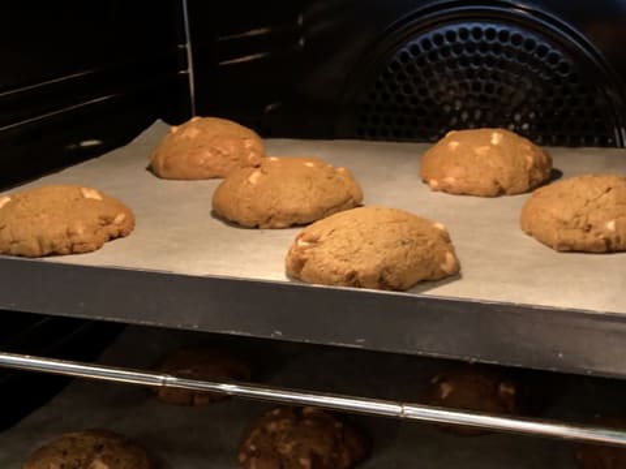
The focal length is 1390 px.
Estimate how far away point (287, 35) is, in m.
0.961
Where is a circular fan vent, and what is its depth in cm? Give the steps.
Location: (487, 89)
Endpoints: (364, 84), (607, 94)
Size in pixels = sqrt((607 - 364)^2 + (94 - 84)^2) = 243 px
Real size ≈ 16.1 cm
Distance from the camera = focal length * real size / size in pixels = 1390 * 16.1 / 243 = 92.1 cm
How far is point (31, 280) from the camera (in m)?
0.735
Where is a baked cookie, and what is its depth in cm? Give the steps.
Location: (372, 250)
Endpoints: (288, 252), (453, 249)
Size in pixels = sqrt((453 - 288)^2 + (252 - 249)^2) = 165 px
Real size ≈ 8.5 cm
Distance from the camera = focal length * real size / size in pixels = 1390 * 8.5 / 165 = 71.6 cm
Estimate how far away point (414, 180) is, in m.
0.872
